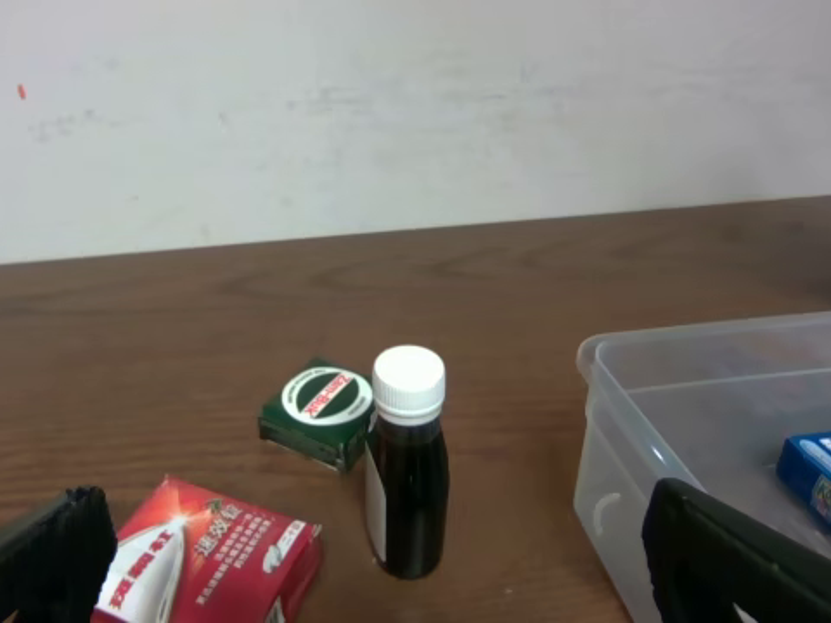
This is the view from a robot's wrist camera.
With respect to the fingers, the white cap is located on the right.
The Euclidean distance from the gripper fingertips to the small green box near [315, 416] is 0.243 meters.
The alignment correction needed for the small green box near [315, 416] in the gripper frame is 0.029 meters to the left and 0.130 meters down.
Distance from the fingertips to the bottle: 0.144 meters.
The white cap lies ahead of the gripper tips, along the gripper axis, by 0.121 meters.
